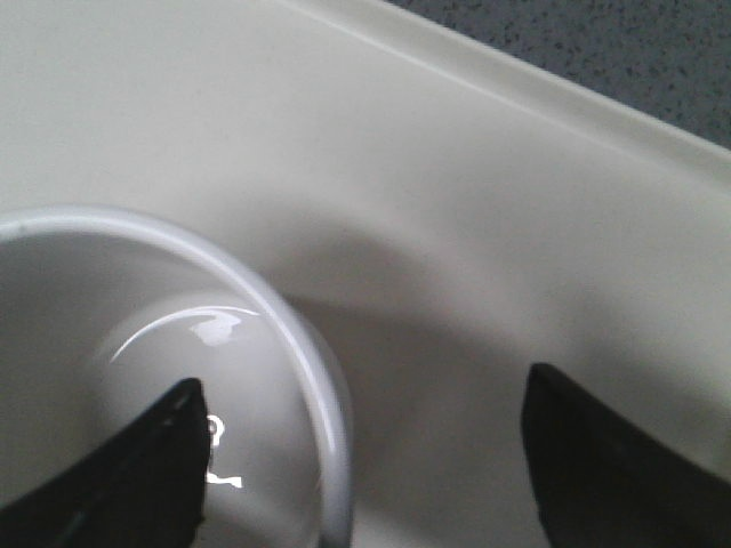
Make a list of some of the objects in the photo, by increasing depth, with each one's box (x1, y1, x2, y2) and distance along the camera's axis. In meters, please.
- white cup: [0, 207, 352, 548], 0.157 m
- white tray: [0, 0, 731, 547], 0.182 m

